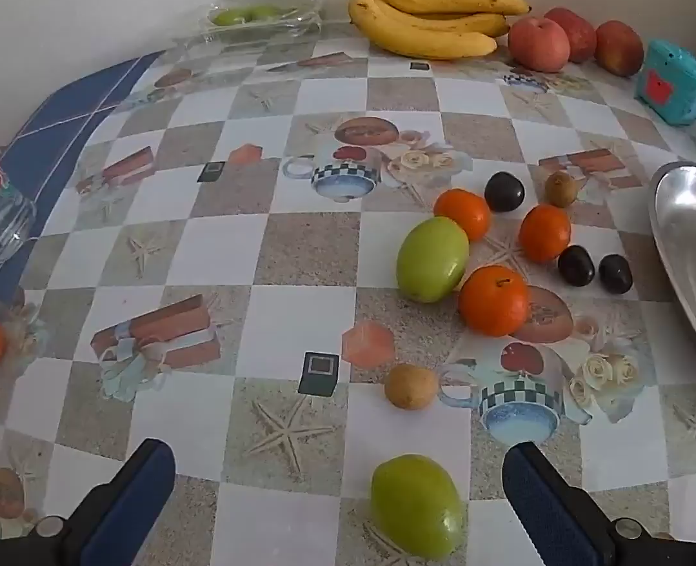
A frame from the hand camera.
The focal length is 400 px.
closer one (the point at column 275, row 166, the point at column 298, row 357)	the point at column 298, row 357
real distance the point at column 137, row 357 to the point at column 578, row 284	0.285 m
the point at column 179, row 15 vs the point at column 137, row 357 nearer	the point at column 137, row 357
the point at column 340, row 29 depth estimate	0.453 m
the point at column 340, row 29 / the point at column 298, row 357 distance	0.449 m
